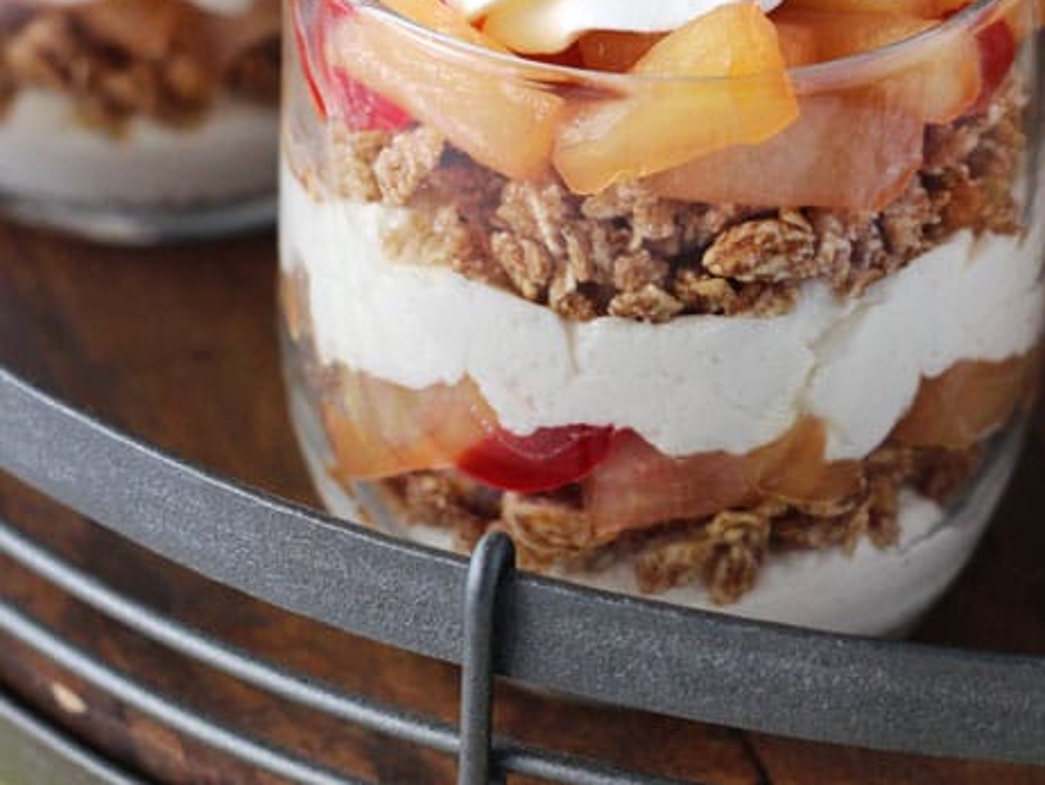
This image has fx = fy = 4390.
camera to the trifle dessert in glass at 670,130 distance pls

40.7 centimeters

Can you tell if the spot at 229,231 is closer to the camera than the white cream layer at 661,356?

No

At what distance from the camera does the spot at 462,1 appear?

42.8 centimeters

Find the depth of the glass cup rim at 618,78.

40.7 centimeters

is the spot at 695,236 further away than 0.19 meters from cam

Yes

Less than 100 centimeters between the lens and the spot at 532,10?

Yes

